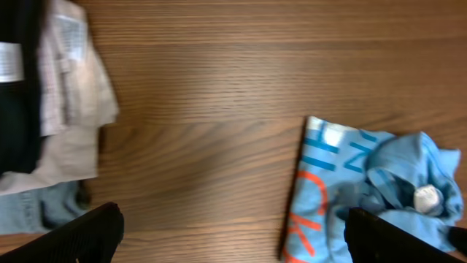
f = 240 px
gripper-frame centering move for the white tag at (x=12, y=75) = 0.154 metres left, 0.036 metres up
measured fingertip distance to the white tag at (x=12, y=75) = 0.183 metres
